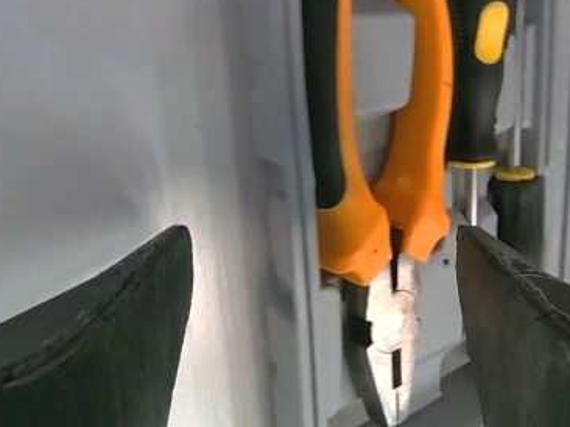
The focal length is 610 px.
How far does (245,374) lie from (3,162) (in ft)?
0.305

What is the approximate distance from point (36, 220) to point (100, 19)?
48 millimetres

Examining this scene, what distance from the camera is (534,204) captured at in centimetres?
21.5

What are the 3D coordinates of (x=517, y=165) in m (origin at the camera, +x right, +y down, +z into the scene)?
(0.082, -0.017, 0.207)

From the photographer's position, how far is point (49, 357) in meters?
0.078

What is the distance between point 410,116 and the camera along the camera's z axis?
0.573 ft

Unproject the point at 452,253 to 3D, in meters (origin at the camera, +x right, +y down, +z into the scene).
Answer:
(0.056, 0.013, 0.200)

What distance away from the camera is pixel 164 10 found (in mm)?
146

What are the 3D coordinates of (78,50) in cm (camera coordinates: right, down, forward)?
(-4.7, -3.7, 13.8)

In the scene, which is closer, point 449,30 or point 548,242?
point 449,30

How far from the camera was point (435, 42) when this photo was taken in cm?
16.5

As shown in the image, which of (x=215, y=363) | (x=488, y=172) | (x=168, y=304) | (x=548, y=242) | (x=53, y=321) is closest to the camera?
(x=53, y=321)

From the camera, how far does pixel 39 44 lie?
0.438ft

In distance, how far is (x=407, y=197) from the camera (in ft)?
0.585

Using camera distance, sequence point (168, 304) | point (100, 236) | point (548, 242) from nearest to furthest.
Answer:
point (168, 304) < point (100, 236) < point (548, 242)

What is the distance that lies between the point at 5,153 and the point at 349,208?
0.082 meters

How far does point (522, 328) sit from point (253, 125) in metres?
0.093

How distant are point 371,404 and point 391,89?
0.330 ft

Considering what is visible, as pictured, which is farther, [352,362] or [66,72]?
[352,362]

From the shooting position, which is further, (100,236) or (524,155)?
(524,155)

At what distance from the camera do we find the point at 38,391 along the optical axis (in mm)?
74

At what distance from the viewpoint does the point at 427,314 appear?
20.0cm

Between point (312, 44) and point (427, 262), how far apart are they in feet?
0.273
